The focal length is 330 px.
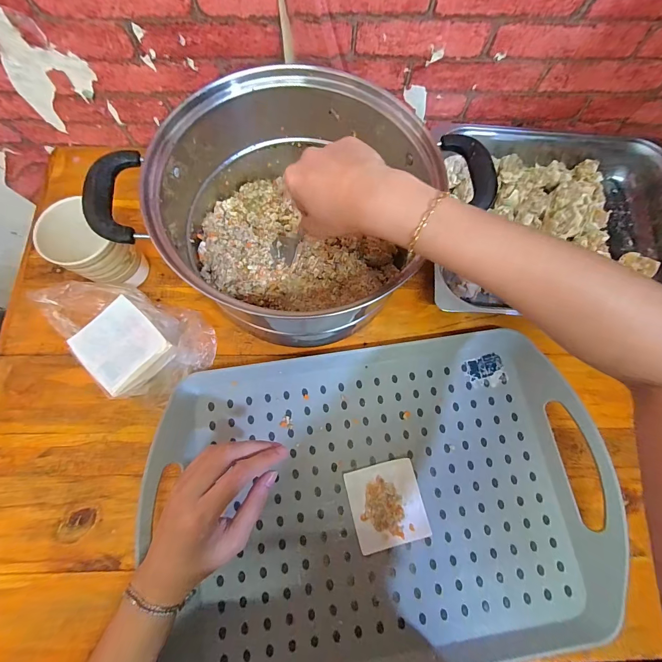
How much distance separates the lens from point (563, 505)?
1.103ft

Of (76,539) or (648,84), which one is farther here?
(648,84)

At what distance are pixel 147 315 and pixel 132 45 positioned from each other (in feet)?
0.922

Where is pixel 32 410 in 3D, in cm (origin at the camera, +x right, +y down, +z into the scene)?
(-32.8, 8.7, 36.1)

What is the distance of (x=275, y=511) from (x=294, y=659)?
0.404 ft

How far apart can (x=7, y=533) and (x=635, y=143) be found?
0.826 m

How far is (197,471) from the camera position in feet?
0.824

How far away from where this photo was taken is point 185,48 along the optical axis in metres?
0.346

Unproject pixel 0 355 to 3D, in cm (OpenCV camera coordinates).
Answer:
(-38.1, 2.8, 37.8)

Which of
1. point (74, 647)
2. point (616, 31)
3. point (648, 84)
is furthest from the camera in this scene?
point (648, 84)

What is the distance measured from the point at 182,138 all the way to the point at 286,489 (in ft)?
1.175

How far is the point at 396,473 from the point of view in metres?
0.348

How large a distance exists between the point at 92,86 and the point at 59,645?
0.577 metres

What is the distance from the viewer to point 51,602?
0.309 m

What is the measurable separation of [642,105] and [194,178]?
1.841 ft

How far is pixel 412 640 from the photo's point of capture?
0.998ft

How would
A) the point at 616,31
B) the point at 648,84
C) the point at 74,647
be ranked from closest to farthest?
the point at 74,647 < the point at 616,31 < the point at 648,84

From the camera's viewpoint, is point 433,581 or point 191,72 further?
point 191,72

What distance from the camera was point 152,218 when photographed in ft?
0.879

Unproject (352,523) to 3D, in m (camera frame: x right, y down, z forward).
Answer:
(0.022, 0.196, 0.334)

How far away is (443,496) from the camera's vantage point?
0.346m

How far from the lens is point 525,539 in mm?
332
